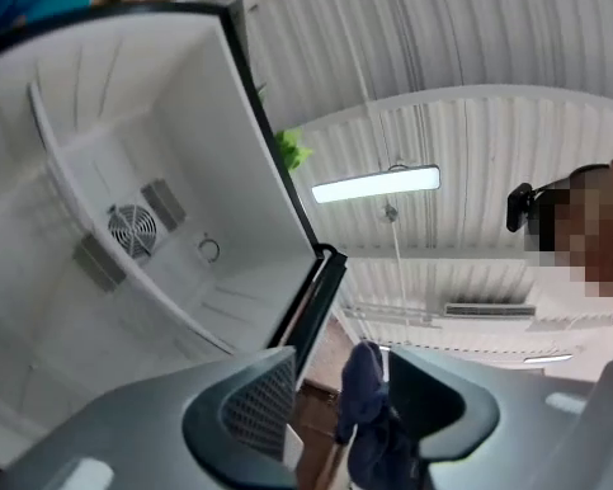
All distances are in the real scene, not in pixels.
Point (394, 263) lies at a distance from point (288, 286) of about 2.4 m.
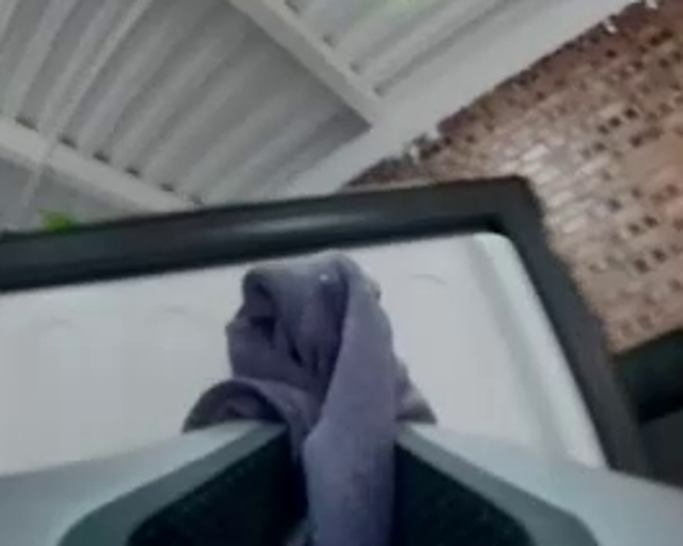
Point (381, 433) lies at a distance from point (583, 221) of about 1.6 m.
